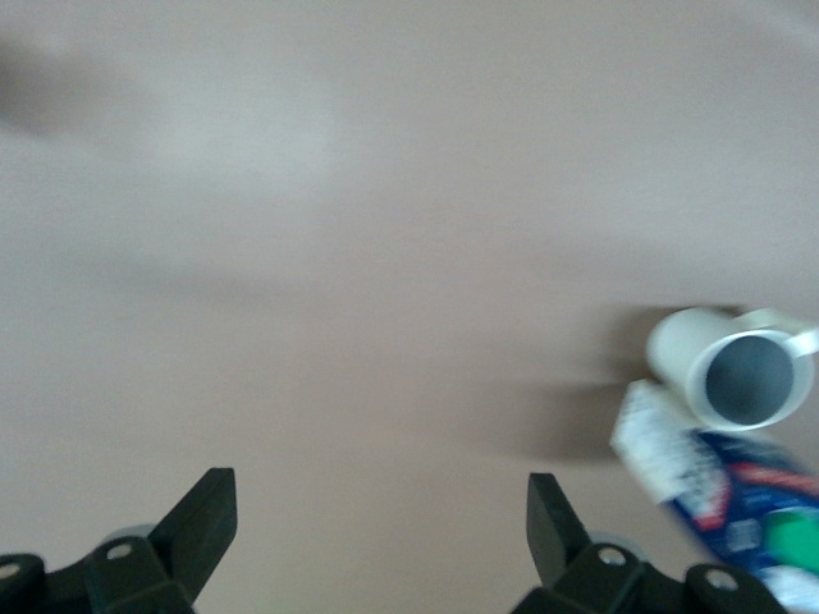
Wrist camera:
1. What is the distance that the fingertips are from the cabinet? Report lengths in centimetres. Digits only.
Cabinet not found.
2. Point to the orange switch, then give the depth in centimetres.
No orange switch in view.
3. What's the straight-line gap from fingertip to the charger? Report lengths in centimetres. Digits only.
Can't see any charger.
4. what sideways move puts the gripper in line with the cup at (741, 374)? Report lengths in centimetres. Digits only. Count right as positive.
+30.4
